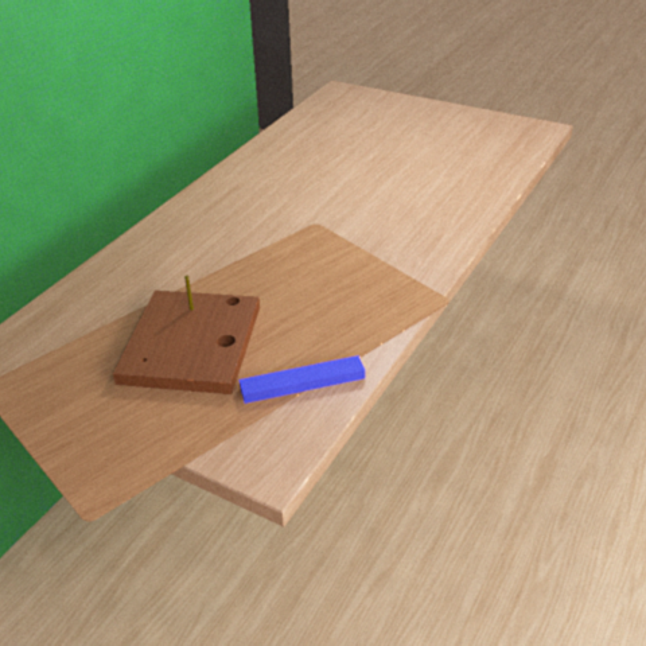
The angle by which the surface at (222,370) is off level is 0 deg.
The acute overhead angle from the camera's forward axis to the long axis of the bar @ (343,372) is 75 deg.
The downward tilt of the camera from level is 39 deg.
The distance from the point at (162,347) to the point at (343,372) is 0.255 m.
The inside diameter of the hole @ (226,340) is 0.027 m.
